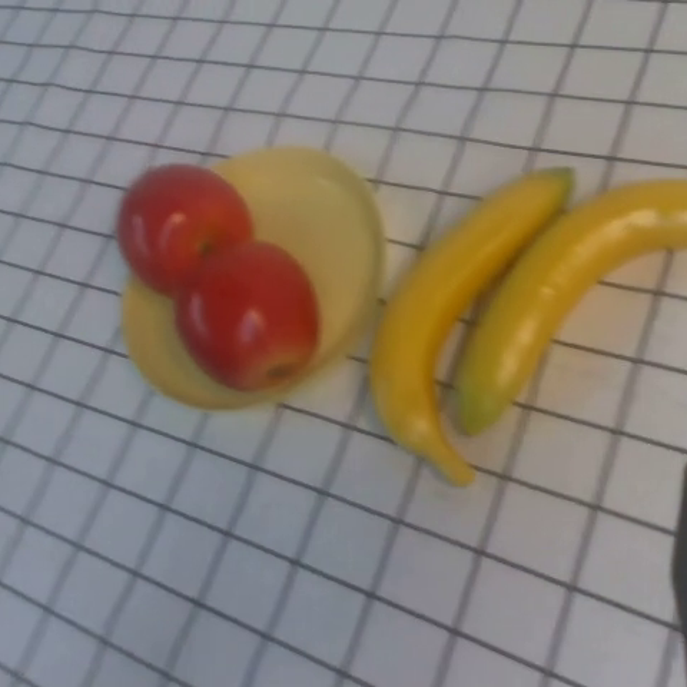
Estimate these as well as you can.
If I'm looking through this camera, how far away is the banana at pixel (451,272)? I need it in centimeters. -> 45.9 cm
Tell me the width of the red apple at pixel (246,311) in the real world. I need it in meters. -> 0.077 m
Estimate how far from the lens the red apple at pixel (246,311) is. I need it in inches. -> 18.6 in
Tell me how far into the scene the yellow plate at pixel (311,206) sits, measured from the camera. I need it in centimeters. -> 57.1 cm
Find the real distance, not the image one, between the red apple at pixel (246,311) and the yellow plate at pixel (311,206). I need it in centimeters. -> 12.7 cm
